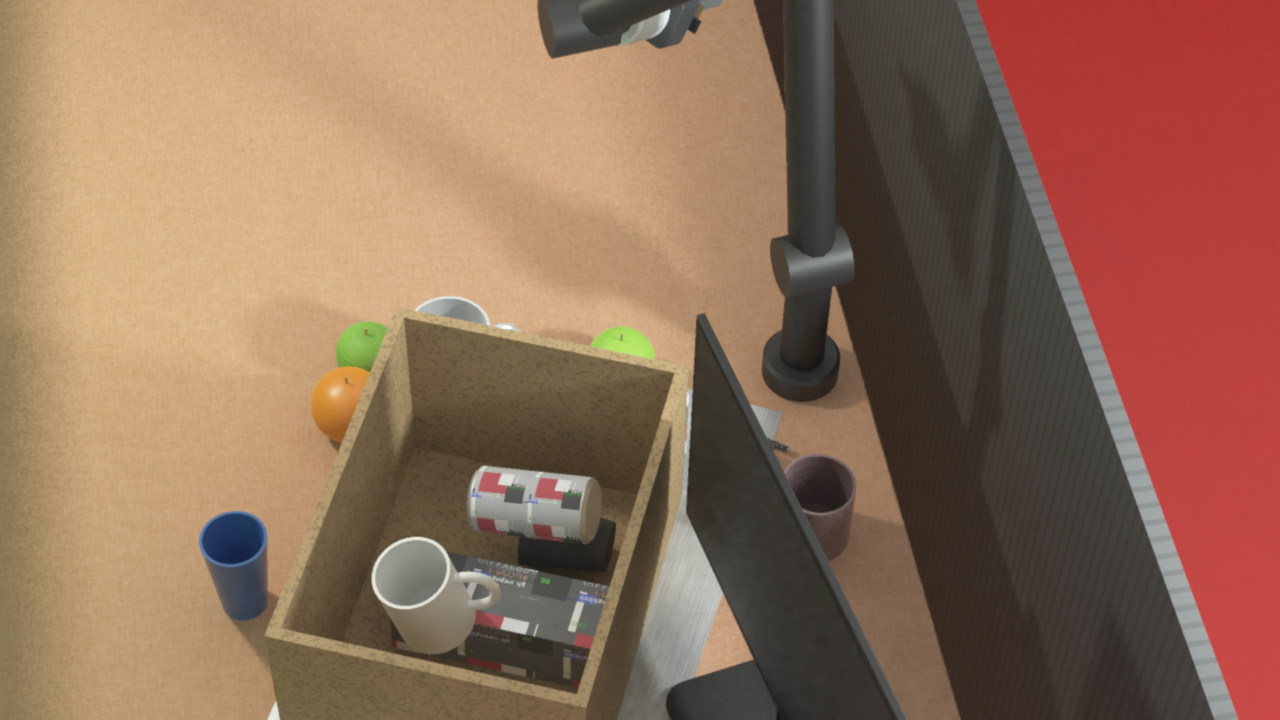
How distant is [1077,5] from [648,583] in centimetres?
198.0

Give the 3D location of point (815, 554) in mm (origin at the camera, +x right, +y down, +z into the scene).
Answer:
(148, 165, 2142)

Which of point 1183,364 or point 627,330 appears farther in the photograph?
point 1183,364

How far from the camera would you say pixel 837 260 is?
8.501 feet

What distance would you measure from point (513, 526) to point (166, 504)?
0.40 m

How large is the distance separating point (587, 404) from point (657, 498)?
6.07 inches

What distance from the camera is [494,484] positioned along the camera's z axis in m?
2.50

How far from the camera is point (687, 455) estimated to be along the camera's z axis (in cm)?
269.3

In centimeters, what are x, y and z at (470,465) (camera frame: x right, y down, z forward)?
(-17.9, 11.2, 267.6)

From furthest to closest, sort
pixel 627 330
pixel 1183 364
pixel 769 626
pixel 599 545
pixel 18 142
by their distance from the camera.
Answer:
pixel 1183 364 → pixel 18 142 → pixel 627 330 → pixel 599 545 → pixel 769 626

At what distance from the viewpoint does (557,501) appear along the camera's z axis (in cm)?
247.5

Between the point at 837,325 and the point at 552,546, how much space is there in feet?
1.52

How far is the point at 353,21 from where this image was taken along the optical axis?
309.7 cm

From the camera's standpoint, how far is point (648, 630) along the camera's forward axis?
100.57 inches

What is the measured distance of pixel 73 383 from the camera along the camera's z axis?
2739mm

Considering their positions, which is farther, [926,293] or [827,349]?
[926,293]

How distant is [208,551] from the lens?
2.50 meters

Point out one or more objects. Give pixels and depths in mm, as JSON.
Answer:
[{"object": "cup", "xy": [237, 562], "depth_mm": 2554}, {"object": "can", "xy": [534, 504], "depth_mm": 2480}]
